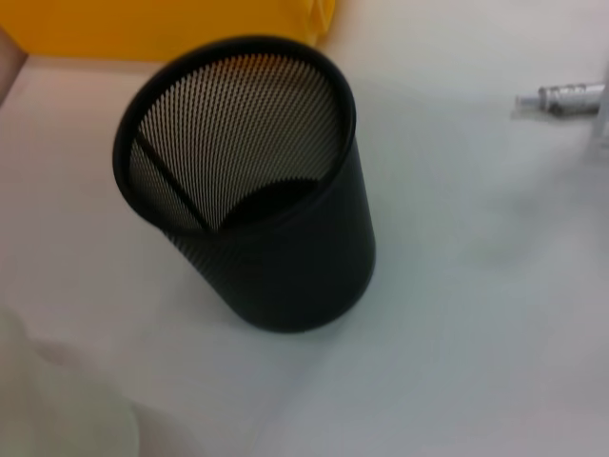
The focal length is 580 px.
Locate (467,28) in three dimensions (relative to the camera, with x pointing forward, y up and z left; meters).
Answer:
(0.329, 0.114, -0.096)

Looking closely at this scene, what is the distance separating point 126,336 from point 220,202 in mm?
79

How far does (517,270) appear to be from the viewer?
25.9cm

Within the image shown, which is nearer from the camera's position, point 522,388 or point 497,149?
point 522,388

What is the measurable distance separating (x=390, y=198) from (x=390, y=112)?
5.3cm

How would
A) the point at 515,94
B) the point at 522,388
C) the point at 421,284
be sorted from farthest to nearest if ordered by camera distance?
the point at 515,94, the point at 421,284, the point at 522,388

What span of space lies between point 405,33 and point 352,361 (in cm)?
19.3

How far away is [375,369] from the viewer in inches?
9.90

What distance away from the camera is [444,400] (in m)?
0.240

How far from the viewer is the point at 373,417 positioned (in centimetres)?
24.3

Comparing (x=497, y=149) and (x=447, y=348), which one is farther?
(x=497, y=149)

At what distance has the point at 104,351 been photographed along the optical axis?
281mm

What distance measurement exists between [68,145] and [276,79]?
177 millimetres

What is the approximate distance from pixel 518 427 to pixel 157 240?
191 mm

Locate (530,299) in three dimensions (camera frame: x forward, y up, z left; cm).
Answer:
(25.2, -3.0, -10.0)

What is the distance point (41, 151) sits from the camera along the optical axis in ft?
1.150

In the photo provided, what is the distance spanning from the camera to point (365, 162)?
0.301 metres

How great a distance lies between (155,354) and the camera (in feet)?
0.902

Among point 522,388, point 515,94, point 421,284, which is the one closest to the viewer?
point 522,388

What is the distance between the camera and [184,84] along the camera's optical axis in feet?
0.725

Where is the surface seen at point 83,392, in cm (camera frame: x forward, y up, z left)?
(23.6, -6.5, 8.6)

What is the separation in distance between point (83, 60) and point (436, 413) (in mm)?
304
